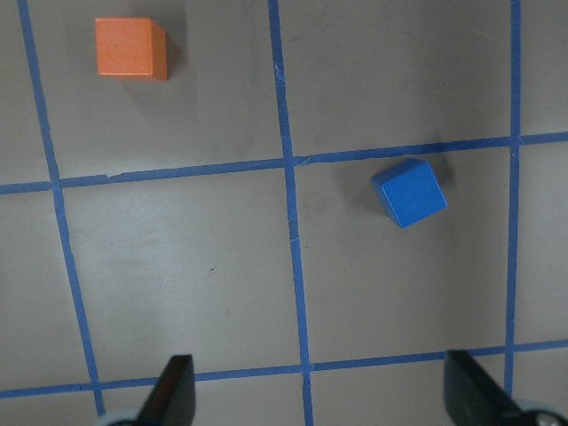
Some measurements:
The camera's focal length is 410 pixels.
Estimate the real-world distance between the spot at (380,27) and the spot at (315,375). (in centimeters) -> That's roughly 38.4 cm.
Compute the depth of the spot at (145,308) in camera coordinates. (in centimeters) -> Approximately 46.2 cm.
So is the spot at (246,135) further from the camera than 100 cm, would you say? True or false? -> False
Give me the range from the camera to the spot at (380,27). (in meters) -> Depth: 0.406 m.
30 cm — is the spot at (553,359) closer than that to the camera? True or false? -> False
